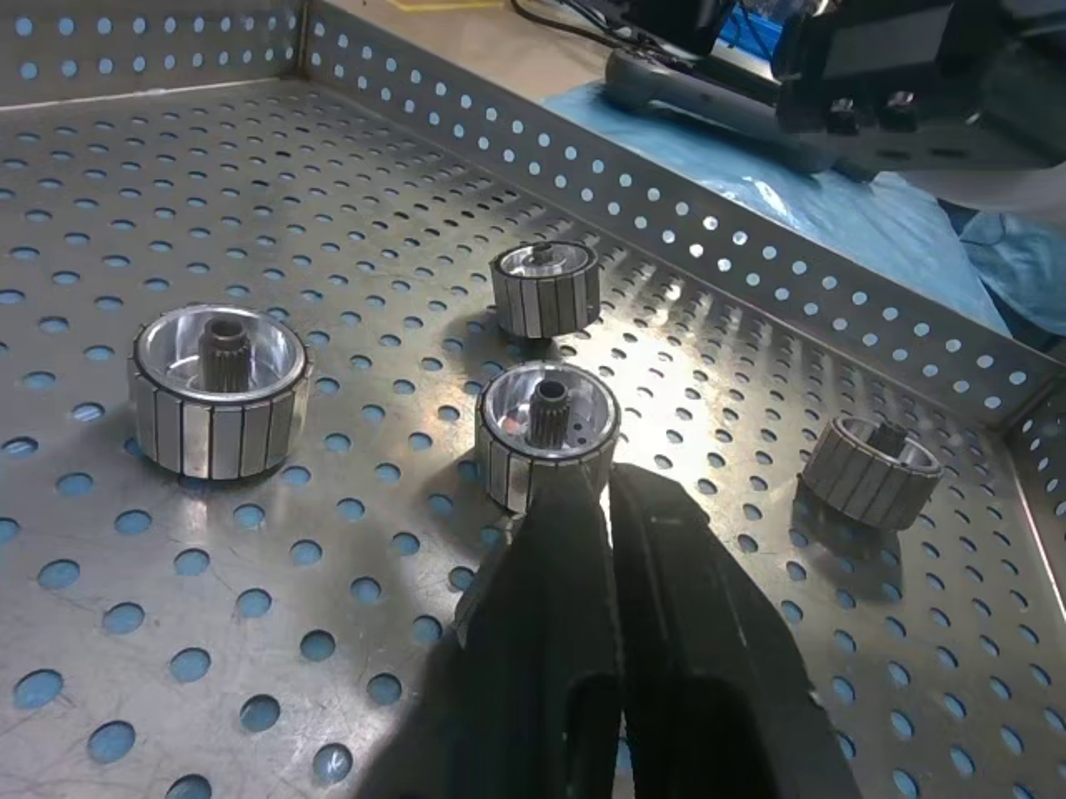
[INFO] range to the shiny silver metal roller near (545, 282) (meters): 0.207
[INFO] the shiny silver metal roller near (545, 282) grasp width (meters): 0.034
